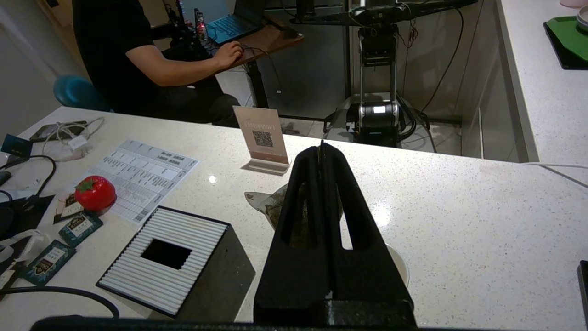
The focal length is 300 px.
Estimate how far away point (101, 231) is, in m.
0.64
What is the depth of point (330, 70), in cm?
180.0
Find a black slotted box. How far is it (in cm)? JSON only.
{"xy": [169, 258], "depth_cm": 39.4}
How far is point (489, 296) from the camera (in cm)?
43.0
